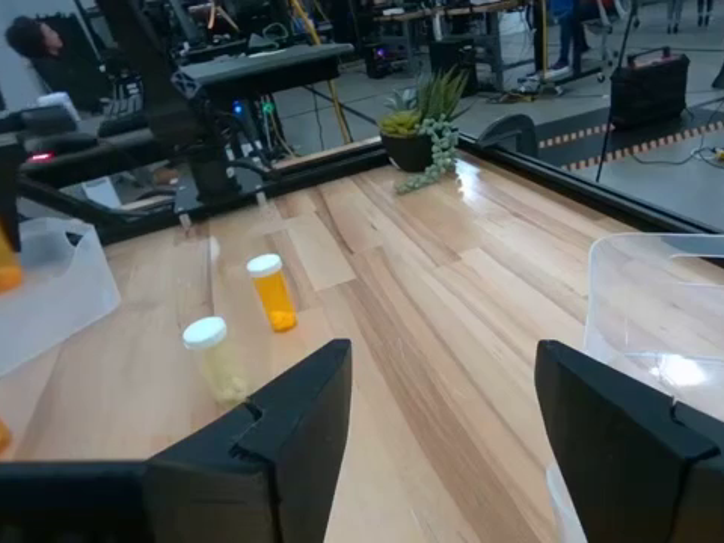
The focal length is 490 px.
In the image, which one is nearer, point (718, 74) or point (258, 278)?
point (258, 278)

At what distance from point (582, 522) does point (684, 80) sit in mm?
4021

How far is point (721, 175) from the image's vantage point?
92.54 inches

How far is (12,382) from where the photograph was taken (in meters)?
0.430

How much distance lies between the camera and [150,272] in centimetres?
58.2

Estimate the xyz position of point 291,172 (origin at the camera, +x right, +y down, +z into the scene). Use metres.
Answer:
(-0.107, -0.153, 0.765)

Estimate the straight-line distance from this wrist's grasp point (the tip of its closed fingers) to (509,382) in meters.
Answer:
0.211

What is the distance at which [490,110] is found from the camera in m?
4.349

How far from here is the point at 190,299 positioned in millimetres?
499

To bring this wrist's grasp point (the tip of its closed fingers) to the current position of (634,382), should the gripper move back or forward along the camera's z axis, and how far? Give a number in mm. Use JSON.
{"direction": "back", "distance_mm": 31}

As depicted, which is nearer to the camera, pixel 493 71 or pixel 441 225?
pixel 441 225

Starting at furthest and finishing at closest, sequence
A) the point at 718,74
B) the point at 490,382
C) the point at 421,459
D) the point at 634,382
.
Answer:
the point at 718,74, the point at 490,382, the point at 421,459, the point at 634,382

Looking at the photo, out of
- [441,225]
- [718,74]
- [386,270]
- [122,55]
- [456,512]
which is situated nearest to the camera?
[456,512]

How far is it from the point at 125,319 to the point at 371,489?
0.338 metres

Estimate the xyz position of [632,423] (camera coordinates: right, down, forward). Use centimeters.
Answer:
(3.9, 2.2, 6.6)

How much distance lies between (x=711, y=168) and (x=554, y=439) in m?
3.047

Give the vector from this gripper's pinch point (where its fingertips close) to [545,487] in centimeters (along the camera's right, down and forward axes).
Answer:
(7.1, 8.8, 12.4)

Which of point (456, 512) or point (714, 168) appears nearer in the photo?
point (456, 512)

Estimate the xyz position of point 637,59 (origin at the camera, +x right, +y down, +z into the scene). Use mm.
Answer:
(1906, -1470, 3189)

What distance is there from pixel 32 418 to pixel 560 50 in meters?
5.336

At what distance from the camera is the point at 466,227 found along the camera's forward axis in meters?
0.511

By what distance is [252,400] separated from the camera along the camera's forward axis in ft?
0.246

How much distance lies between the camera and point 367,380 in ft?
1.090

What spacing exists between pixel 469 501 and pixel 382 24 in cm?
532.7

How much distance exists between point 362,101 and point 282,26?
3034 millimetres

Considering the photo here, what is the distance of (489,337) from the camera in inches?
13.49

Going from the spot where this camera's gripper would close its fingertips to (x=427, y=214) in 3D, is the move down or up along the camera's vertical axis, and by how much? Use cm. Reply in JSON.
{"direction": "up", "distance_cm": 8.5}
